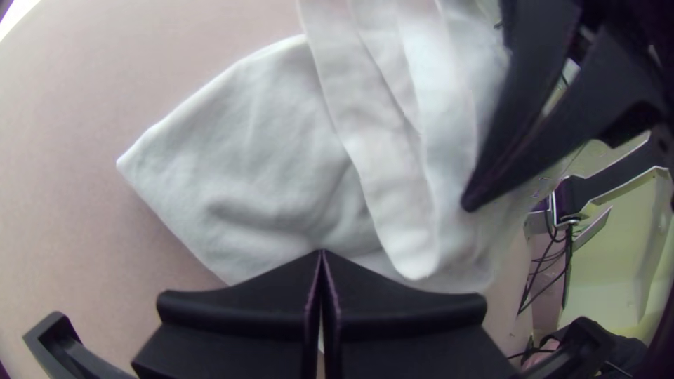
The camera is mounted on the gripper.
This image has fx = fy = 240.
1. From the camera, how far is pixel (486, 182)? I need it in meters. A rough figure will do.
Approximately 0.06 m.
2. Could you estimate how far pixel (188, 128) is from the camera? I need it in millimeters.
Approximately 98 mm.
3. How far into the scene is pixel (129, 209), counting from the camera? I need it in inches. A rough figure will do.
Approximately 3 in.
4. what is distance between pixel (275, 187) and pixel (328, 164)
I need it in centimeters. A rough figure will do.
Approximately 3 cm.
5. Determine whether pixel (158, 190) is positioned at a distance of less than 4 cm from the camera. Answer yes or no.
No.
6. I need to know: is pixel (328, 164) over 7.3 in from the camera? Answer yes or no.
No.
